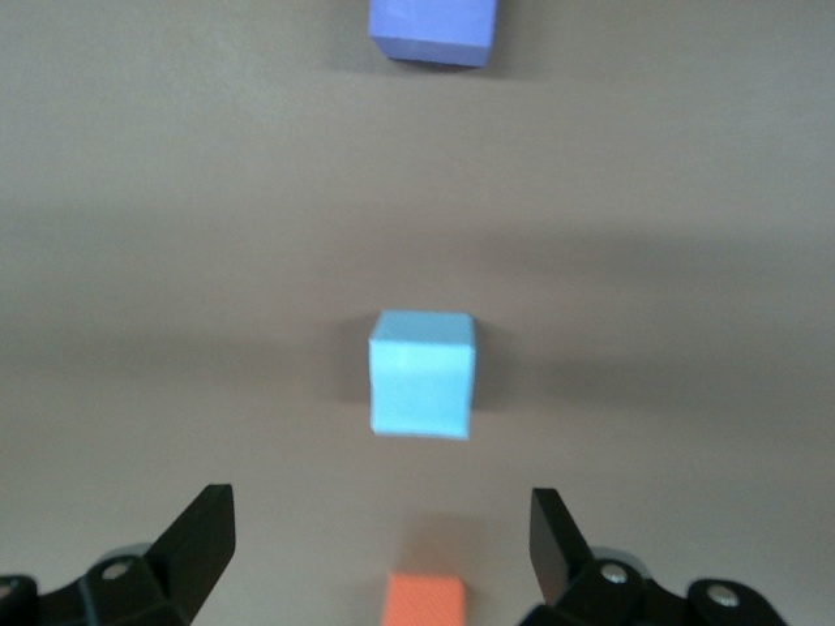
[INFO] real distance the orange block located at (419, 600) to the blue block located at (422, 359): 22.9 cm
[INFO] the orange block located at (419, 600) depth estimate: 40.4 cm
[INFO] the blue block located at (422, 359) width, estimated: 6.1 cm
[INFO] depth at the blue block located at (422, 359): 30.1 cm
